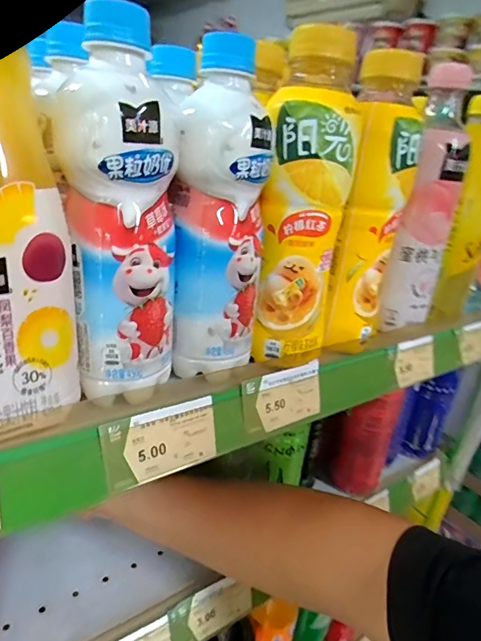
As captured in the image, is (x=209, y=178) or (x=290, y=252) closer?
(x=209, y=178)

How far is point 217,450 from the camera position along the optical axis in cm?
27.7

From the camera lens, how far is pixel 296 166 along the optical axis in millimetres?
260

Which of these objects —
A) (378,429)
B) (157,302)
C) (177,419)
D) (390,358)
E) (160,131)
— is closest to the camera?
(160,131)

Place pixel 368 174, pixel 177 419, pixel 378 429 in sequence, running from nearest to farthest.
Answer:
pixel 177 419 < pixel 368 174 < pixel 378 429

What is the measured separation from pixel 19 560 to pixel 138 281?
0.998ft

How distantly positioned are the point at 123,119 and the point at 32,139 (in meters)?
0.041

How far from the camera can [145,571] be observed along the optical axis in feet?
1.233

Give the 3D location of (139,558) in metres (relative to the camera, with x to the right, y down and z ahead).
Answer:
(-0.091, 0.213, 0.386)

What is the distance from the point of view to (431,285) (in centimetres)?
38.1

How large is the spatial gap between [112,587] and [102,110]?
36.1 centimetres

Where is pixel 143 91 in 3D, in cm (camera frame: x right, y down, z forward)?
(-4.4, -10.4, 19.6)

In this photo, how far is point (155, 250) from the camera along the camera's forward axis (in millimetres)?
224

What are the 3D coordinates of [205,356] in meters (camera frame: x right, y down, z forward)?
(-0.022, 0.023, 0.274)

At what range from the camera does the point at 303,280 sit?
29.0cm

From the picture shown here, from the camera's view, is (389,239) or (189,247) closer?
(189,247)

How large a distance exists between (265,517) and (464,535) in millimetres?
1398

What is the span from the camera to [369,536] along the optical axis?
0.291 metres

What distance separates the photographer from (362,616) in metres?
0.281

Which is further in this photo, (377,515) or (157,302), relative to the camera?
(377,515)

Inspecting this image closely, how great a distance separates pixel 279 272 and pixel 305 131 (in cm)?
8.8

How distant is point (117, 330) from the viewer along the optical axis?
0.229m

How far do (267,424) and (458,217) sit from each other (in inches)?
10.25
